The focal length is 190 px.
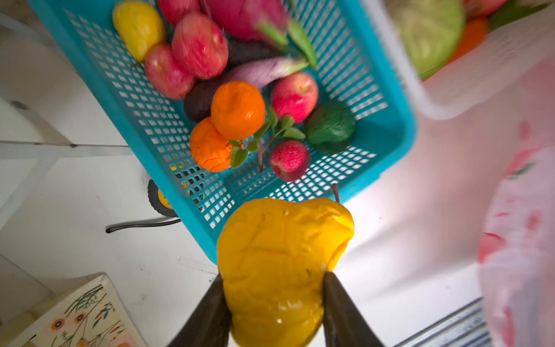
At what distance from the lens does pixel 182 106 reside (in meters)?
0.276

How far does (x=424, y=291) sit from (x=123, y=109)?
1.673 feet

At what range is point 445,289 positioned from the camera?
0.347 m

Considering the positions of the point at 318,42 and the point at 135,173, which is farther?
the point at 135,173

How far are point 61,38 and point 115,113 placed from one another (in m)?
0.074

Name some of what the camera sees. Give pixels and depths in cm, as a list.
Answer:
- yellow toy fruit (282, 255): 7.7 cm

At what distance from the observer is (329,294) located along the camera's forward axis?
77mm

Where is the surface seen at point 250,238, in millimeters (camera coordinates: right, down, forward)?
(-11, 25, 80)

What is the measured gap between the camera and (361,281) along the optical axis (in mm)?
334

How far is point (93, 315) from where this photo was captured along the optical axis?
289 millimetres

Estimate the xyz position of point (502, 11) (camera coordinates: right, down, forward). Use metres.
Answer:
(0.301, -0.201, 0.257)

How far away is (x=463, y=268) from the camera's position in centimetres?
34.5

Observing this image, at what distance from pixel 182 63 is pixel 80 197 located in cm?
24.9

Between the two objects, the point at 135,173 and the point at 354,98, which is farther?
the point at 135,173

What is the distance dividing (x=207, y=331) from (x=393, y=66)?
0.815ft

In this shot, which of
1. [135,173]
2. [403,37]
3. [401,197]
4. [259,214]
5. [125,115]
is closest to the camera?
[259,214]

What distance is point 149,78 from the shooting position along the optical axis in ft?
0.767

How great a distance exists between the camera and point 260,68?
0.230 m
